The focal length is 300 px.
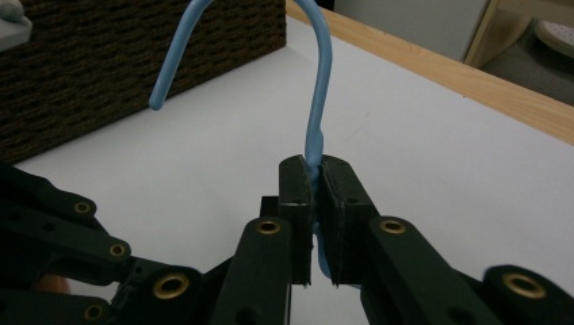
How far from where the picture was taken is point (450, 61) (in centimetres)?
38.7

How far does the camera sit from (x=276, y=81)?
342 millimetres

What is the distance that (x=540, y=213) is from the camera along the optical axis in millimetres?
211

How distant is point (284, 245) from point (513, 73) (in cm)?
166.3

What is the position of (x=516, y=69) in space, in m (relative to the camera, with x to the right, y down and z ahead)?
(1.046, -0.421, 1.328)

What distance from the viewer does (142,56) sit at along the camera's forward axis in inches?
11.28

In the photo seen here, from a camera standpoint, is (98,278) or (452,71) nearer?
(98,278)

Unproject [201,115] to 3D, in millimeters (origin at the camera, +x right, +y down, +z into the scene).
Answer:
(-90, -49, 309)

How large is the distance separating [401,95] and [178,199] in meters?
0.244

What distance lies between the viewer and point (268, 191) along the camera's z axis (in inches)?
9.38

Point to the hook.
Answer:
(324, 61)

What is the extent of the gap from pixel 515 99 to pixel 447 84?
0.233 ft

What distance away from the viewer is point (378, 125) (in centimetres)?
28.3

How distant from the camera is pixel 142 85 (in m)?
0.301

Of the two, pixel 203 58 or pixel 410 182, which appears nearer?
pixel 410 182

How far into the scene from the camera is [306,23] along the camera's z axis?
458 mm

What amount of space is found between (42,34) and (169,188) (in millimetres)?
159

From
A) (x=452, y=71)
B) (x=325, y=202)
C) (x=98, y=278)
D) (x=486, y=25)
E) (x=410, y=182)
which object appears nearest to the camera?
(x=325, y=202)
